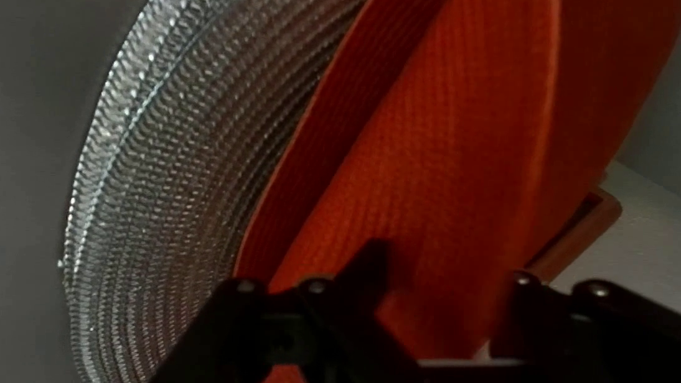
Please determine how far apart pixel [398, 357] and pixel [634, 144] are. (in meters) 0.55 m
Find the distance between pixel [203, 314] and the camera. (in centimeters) 11 cm
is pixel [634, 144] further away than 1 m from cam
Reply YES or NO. NO
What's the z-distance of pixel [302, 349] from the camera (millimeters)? 117 mm
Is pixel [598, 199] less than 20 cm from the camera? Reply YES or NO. NO
